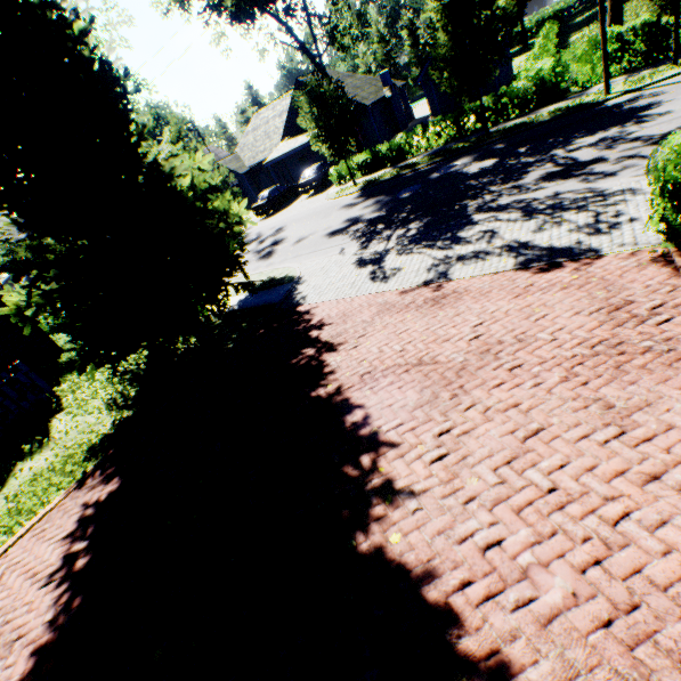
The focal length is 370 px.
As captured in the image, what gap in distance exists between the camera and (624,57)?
15.8 m

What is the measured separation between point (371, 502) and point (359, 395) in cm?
214

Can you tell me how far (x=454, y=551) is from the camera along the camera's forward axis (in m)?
3.40

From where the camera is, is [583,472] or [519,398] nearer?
[583,472]

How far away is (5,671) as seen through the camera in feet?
14.2

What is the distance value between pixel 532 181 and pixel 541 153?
280 cm

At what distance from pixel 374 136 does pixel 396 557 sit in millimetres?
35027

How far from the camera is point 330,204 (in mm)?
22058

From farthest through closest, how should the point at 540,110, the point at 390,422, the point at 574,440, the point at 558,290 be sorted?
1. the point at 540,110
2. the point at 558,290
3. the point at 390,422
4. the point at 574,440

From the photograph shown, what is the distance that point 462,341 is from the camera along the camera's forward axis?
20.7ft

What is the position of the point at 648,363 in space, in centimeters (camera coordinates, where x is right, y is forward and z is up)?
(373, 435, -27)

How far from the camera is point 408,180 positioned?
1835 centimetres

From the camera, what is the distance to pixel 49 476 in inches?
321

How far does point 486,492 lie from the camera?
3.77 m

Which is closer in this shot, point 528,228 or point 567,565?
point 567,565

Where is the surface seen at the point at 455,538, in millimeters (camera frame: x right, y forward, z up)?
(1099, 3495, -1884)

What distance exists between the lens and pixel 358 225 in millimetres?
15861

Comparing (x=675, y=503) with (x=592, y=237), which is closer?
(x=675, y=503)

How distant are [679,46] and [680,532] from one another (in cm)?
2197

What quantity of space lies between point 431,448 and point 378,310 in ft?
15.7

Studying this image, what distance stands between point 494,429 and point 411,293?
5.10m

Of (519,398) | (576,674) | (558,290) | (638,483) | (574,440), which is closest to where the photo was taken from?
(576,674)

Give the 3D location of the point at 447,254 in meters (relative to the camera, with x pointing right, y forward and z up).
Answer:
(2.90, 9.75, 2.32)
